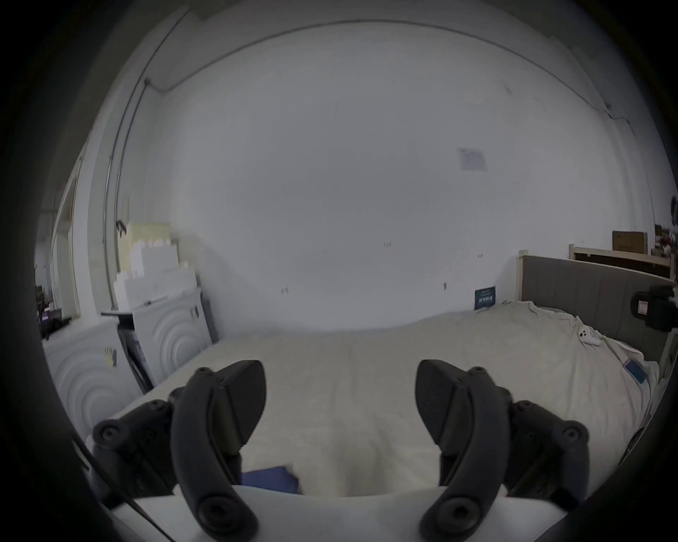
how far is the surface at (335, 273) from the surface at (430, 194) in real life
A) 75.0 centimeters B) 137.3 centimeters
A) 75.0 centimeters
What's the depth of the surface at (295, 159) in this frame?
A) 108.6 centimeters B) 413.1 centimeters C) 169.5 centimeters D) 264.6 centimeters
A) 108.6 centimeters
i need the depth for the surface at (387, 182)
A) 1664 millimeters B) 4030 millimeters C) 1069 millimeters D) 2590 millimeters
C) 1069 millimeters
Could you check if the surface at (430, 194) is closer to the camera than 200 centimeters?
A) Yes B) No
A) Yes
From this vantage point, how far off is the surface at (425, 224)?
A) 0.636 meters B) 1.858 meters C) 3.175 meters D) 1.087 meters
D) 1.087 meters
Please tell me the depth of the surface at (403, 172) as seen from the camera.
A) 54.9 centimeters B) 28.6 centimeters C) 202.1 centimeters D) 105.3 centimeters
D) 105.3 centimeters
